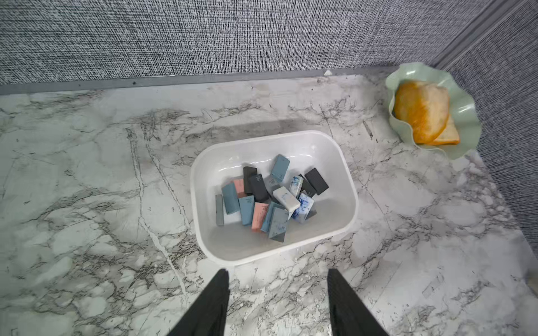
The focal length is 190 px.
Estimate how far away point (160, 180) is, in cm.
30.9
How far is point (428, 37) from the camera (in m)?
0.486
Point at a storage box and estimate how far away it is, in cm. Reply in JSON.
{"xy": [200, 232], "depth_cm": 24.0}
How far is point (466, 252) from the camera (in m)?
0.372
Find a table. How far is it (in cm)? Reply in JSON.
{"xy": [87, 174], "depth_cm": 29.2}
